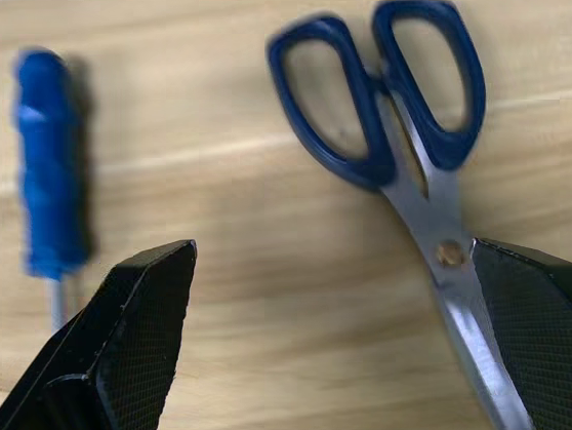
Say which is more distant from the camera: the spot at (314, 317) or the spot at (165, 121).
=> the spot at (165, 121)
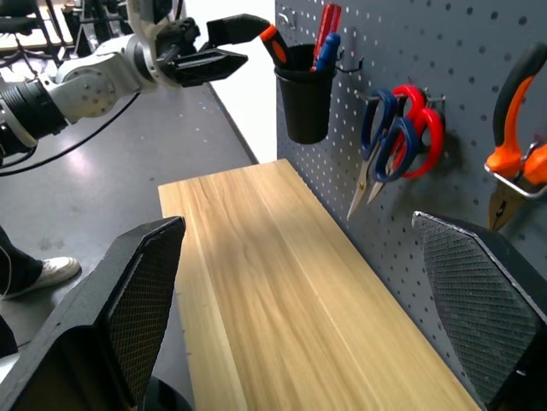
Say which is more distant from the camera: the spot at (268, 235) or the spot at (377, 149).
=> the spot at (268, 235)
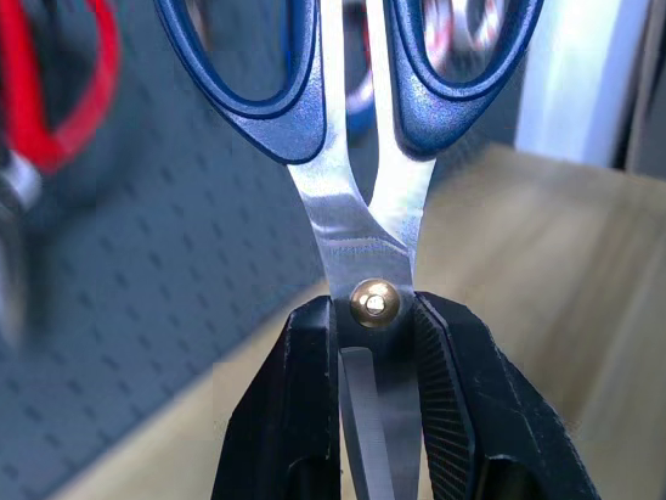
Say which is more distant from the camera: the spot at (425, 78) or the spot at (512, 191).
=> the spot at (512, 191)
